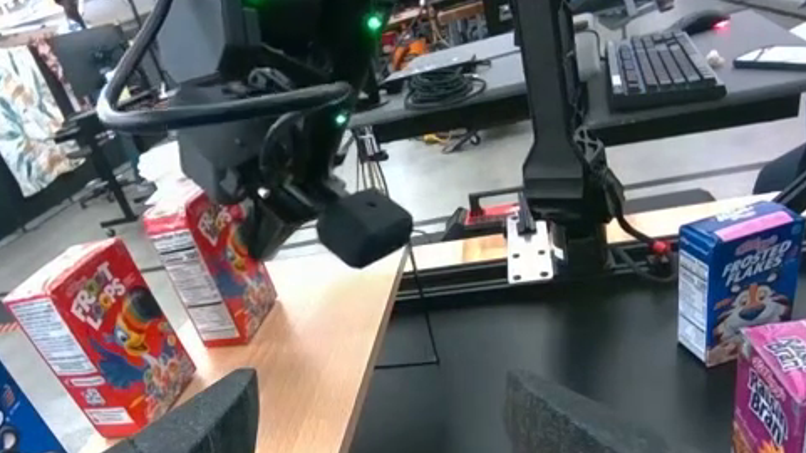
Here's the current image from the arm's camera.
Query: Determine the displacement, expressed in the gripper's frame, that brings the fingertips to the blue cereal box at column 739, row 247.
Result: Right 0.300 m; down 0.050 m; forward 0.304 m.
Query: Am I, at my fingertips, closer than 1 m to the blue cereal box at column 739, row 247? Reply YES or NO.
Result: YES.
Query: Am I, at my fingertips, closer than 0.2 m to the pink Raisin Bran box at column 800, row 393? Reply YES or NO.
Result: NO.
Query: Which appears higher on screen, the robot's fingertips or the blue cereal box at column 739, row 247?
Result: The blue cereal box at column 739, row 247.
